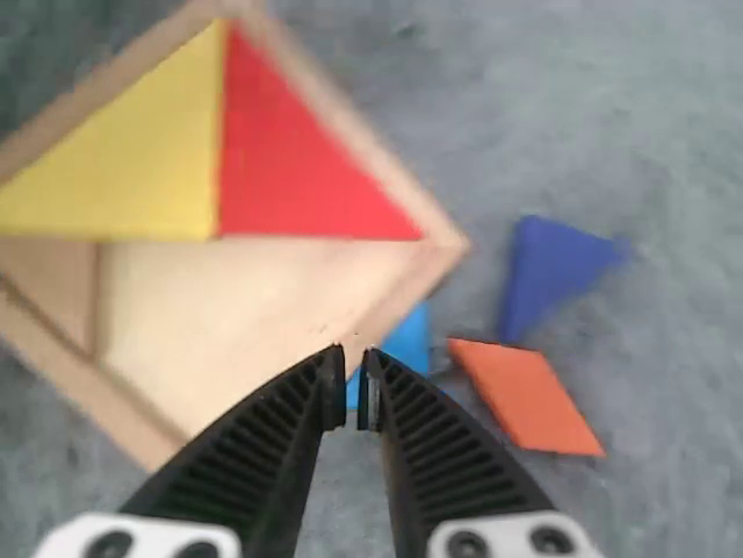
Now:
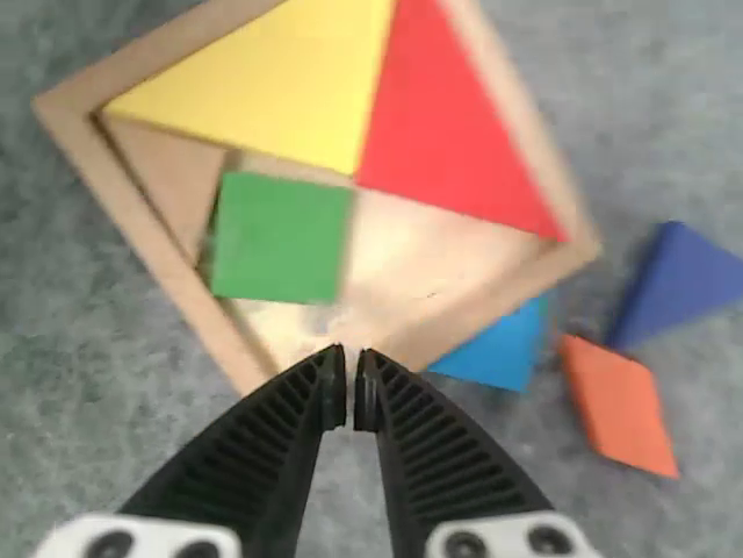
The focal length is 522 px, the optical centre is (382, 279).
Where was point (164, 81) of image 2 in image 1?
[19, 187]
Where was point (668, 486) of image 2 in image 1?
[601, 465]
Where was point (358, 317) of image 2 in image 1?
[254, 369]
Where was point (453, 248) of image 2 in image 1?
[331, 283]
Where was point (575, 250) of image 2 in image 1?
[442, 260]
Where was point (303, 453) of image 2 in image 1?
on the gripper
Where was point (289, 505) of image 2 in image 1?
on the gripper
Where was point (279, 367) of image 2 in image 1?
[183, 438]
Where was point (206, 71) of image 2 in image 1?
[57, 171]
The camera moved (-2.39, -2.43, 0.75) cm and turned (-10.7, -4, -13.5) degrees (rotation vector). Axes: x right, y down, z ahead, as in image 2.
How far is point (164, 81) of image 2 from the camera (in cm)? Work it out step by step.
In image 1: (19, 187)
Lens distortion: small
Without the rotation = (19, 187) rotated by (10.7, 4, 13.5) degrees = (92, 7)
Disparity in y = 7 - 81 = -74 px
Pixels from centre = 7 - 279 = -272 px
Depth = (focal length · move down - pixels from centre · move ahead) / disparity = (522 · (-2.43) - (-272) · 0.75) / (-74) = (-1268.46 - (-204)) / (-74) = -1064.46 / (-74) = 14.4 cm
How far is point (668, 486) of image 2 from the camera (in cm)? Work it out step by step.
In image 1: (601, 465)
Lens distortion: small
Without the rotation = (601, 465) rotated by (10.7, 4, 13.5) degrees = (594, 413)
Disparity in x = 594 - 668 = -74 px
Pixels from centre = 594 - 382 = 212 px
Depth = (focal length · move right - pixels from centre · move ahead) / disparity = (522 · (-2.39) - 212 · 0.75) / (-74) = (-1247.58 - 159) / (-74) = -1406.58 / (-74) = 19.0 cm
